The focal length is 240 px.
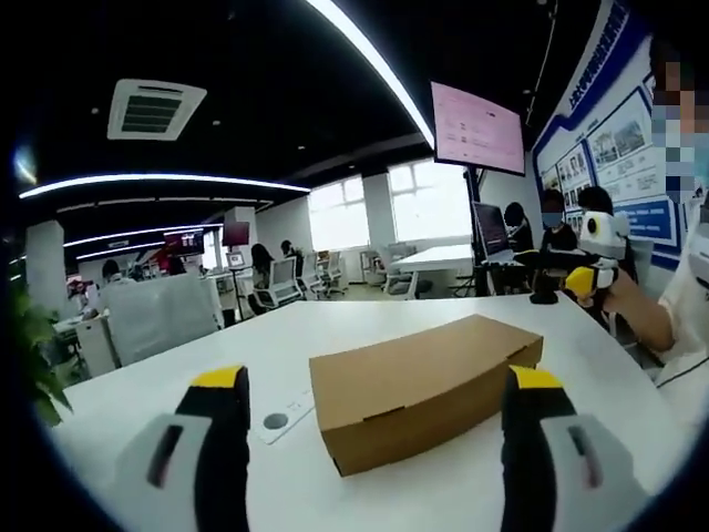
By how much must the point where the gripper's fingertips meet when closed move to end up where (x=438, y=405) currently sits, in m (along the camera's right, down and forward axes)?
(0.069, 0.084, 0.072)

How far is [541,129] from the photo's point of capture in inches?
103.46

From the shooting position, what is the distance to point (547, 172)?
294.1 centimetres

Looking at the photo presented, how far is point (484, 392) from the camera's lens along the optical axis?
8.55 inches

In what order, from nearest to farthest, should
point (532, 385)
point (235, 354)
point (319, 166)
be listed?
1. point (532, 385)
2. point (235, 354)
3. point (319, 166)

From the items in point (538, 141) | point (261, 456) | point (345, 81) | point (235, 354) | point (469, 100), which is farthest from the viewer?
point (538, 141)

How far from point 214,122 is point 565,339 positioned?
10.618 feet

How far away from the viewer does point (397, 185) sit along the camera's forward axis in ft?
16.522

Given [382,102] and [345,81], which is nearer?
[345,81]

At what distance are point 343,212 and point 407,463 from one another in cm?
565.8

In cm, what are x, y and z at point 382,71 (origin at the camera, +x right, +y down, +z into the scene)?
(10.9, -181.7, 157.2)

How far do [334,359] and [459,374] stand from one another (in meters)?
0.165

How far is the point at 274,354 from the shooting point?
52.1 centimetres

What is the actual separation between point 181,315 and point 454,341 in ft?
2.931

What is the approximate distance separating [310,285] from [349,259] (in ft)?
6.524

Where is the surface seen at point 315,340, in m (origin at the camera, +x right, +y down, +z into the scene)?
(-0.150, 0.192, 0.596)

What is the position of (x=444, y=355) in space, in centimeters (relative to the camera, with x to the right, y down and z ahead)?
(9.3, 10.8, 27.1)

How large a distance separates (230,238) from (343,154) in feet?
8.572

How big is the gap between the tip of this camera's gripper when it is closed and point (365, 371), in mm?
153

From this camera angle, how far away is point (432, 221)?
4.858 metres

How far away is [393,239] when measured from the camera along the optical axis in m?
5.203

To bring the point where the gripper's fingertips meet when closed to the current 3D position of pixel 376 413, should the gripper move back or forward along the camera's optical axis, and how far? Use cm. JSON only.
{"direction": "forward", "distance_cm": 5.6}

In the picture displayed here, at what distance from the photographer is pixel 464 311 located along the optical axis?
2.192 feet

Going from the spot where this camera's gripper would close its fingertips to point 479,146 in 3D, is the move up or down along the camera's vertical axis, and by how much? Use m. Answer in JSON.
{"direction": "up", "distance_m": 0.578}

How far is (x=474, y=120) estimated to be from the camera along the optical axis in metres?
0.791

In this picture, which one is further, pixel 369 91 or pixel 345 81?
pixel 369 91

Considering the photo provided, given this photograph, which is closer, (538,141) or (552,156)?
(552,156)
